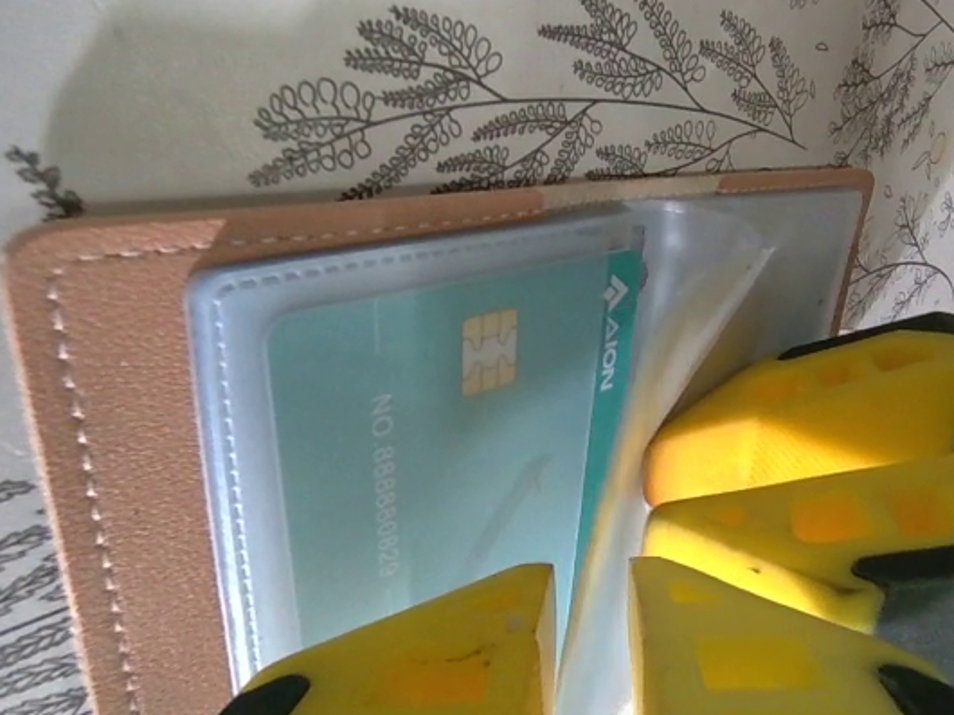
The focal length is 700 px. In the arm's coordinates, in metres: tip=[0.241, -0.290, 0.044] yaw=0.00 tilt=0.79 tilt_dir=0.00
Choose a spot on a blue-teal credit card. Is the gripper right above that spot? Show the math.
Blue-teal credit card: at (431, 445)
Going straight down, the gripper lands at: (494, 521)
Offset right in the image: about -0.009 m
Offset up in the image: about 0.019 m
Image right, in the arm's axes = (cos(yaw), sin(yaw)) = (cos(0.00), sin(0.00)) = (1.000, 0.000)
Image up, in the arm's axes = (-sin(yaw), cos(yaw)) = (0.000, 1.000)
Move = offset right * image right + offset up * image up = -0.009 * (1.000, 0.000) + 0.019 * (0.000, 1.000) = (-0.009, 0.019) m
Goal = tip + move = (0.241, -0.290) + (-0.009, 0.019) = (0.232, -0.271) m
Length of the move = sqrt((-0.009)^2 + 0.019^2) = 0.021 m
Lined up (within 0.02 m)? 0.021 >= 0.02, so no
